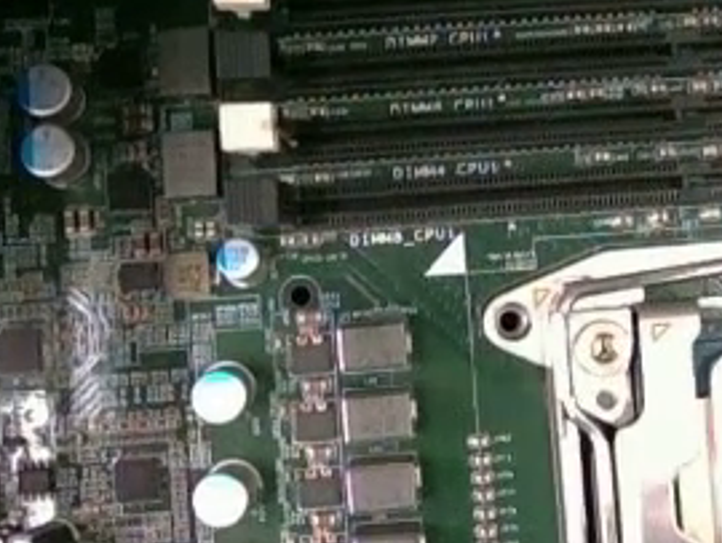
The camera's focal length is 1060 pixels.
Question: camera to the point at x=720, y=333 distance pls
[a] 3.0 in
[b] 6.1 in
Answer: b

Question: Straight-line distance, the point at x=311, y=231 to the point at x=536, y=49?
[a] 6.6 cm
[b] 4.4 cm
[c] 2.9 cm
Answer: b

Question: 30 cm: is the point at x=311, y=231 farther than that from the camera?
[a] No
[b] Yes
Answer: a

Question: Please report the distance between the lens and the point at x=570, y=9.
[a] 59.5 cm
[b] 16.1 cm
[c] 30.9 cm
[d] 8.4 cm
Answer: b

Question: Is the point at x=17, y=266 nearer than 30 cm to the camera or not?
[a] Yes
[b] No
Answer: a

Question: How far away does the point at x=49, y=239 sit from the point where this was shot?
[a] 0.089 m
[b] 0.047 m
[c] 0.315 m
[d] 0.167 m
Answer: d

